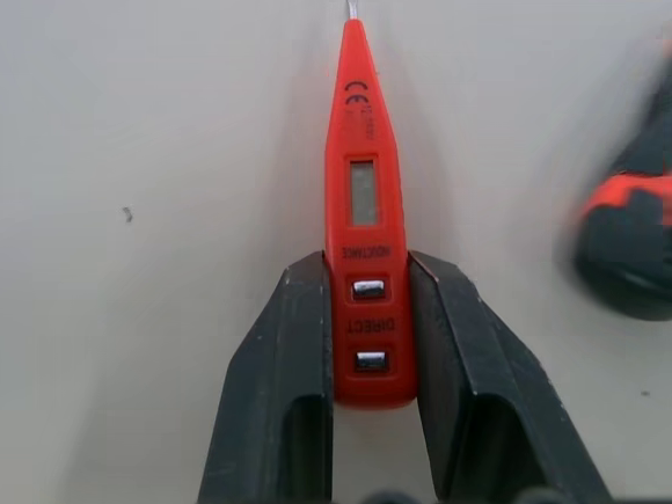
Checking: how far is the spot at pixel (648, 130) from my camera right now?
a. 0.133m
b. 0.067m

a

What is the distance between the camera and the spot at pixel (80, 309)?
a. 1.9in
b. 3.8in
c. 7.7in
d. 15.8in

b

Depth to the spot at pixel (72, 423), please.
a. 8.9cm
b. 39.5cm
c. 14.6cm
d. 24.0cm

a

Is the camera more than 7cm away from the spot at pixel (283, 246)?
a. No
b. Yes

b

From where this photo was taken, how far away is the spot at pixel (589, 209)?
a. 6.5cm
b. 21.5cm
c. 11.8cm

c

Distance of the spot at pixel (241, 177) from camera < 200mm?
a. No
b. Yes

b

